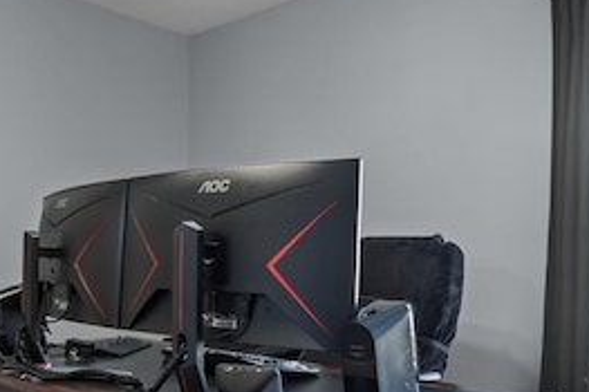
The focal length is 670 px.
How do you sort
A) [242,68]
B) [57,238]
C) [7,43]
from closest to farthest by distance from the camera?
1. [57,238]
2. [7,43]
3. [242,68]

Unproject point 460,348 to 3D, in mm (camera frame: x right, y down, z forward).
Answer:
(750, 705, 3067)

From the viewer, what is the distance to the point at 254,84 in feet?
13.3

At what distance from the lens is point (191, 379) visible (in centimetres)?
130

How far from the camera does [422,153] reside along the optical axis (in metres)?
3.30

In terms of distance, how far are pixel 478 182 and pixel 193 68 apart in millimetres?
2148

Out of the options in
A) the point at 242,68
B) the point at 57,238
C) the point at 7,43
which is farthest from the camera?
the point at 242,68

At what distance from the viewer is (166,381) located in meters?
1.59

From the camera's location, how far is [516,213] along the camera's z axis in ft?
9.74

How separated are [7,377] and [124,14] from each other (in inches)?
110

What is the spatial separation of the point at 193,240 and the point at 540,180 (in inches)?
79.9

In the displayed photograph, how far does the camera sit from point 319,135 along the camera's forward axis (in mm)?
3720

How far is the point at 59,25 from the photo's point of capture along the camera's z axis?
3658mm

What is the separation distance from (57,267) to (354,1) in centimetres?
241

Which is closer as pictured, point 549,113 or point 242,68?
point 549,113

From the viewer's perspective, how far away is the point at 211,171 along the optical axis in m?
1.43

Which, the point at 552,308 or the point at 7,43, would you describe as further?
the point at 7,43

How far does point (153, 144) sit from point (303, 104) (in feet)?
3.32

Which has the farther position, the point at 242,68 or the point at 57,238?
the point at 242,68

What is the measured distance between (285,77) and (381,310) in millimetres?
2821

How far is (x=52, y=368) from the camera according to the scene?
170 centimetres

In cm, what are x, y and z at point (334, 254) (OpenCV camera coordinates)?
(7, 11, 123)

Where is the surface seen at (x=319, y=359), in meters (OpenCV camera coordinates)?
(0.09, 0.63, 2.53)
